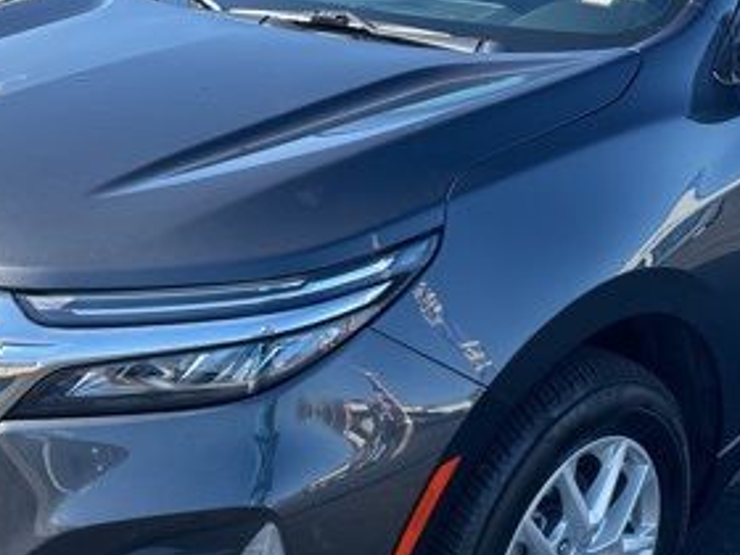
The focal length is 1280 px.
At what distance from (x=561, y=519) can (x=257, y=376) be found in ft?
2.76

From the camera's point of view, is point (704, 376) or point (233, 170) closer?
point (233, 170)

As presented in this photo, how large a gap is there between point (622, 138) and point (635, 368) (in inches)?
17.5

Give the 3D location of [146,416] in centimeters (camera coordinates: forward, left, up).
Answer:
(191, 33, -20)

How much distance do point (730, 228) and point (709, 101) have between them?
0.88 ft

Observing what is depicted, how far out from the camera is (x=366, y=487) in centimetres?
197

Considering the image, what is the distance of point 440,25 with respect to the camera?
293 cm

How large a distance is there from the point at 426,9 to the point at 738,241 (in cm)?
95

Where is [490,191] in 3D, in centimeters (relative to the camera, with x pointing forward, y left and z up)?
(216, -20, 15)

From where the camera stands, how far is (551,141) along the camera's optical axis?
2.31m

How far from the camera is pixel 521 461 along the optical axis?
2.21 m

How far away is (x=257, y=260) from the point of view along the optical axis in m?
1.96

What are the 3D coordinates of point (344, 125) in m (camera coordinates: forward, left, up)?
(2.31, 0.04, 0.27)

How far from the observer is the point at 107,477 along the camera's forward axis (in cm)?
190

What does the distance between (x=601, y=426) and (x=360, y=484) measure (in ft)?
2.04

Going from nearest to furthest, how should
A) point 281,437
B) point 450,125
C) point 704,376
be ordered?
1. point 281,437
2. point 450,125
3. point 704,376

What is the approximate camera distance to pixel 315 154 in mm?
2172

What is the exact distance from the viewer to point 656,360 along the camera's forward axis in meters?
2.64

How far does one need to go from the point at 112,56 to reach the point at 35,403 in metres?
1.09

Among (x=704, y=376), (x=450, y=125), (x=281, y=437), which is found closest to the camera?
(x=281, y=437)

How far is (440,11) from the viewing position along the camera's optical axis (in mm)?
3036
